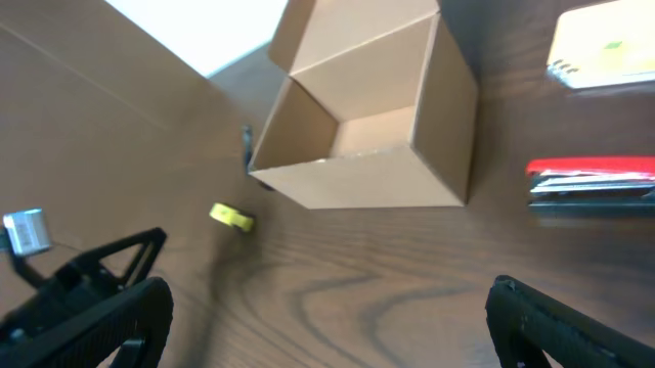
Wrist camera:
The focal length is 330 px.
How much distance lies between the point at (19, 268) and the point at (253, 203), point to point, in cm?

about 26.5 centimeters

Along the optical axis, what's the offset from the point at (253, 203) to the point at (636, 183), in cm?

about -29.6 centimeters

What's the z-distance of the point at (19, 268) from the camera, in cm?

about 29.7 centimeters

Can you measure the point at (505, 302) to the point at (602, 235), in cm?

about 18.7 centimeters

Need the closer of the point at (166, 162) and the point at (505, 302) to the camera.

the point at (505, 302)

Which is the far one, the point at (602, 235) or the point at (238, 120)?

the point at (238, 120)

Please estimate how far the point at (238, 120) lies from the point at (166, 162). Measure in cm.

about 30.7 centimeters

